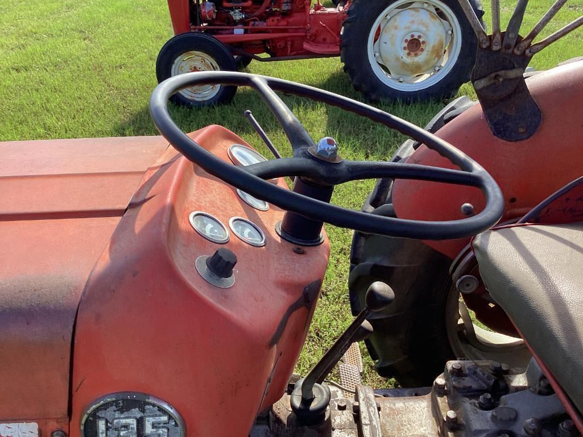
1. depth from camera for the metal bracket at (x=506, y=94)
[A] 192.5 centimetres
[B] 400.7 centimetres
A
